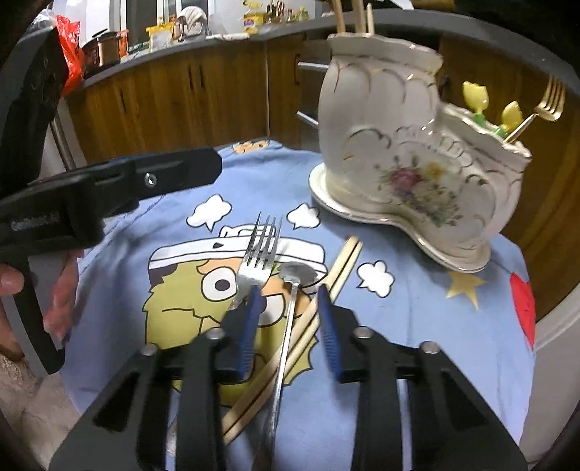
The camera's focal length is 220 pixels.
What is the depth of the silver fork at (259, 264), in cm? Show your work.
Actual span ≈ 2.4 cm
Endpoints: (242, 258), (272, 269)
Span in the image = √((272 - 242)² + (269 - 258)²) = 32 px
Depth = focal length · actual span / span in the image = 220 · 2.4 / 32 = 16.5 cm
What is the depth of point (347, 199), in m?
0.172
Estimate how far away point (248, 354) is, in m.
0.075
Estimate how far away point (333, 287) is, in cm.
14.8
